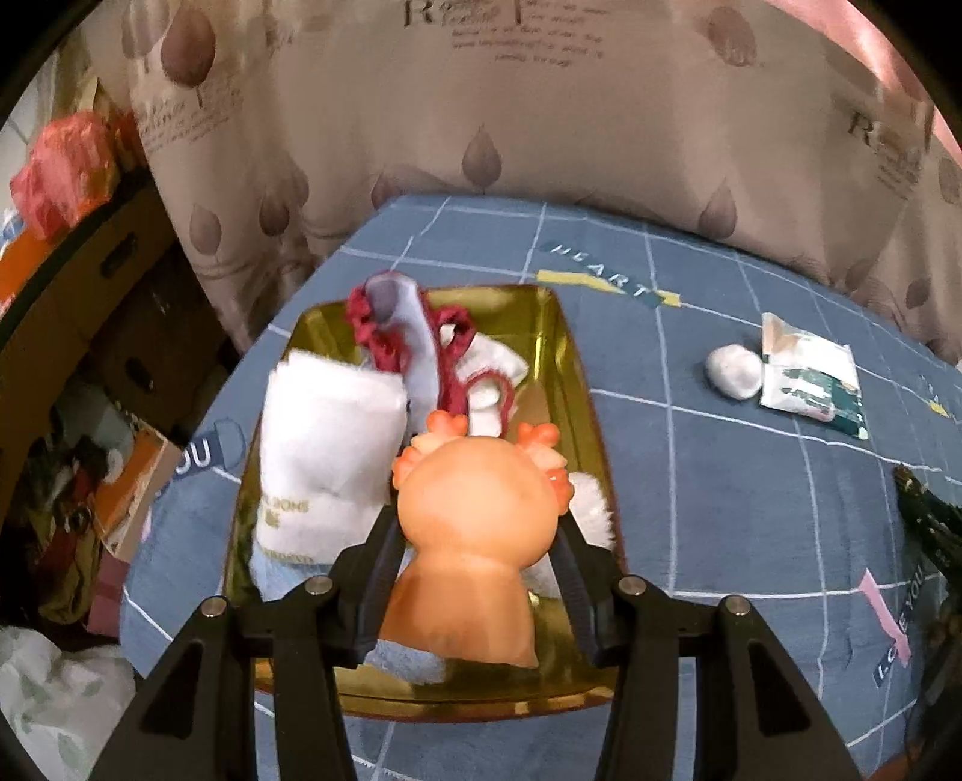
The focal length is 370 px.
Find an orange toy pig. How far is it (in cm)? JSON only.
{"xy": [479, 503], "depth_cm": 9.7}
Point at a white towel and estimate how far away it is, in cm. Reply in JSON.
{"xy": [332, 421], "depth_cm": 12.5}
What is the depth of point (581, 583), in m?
0.080
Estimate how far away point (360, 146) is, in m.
0.380
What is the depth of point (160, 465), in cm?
53.1
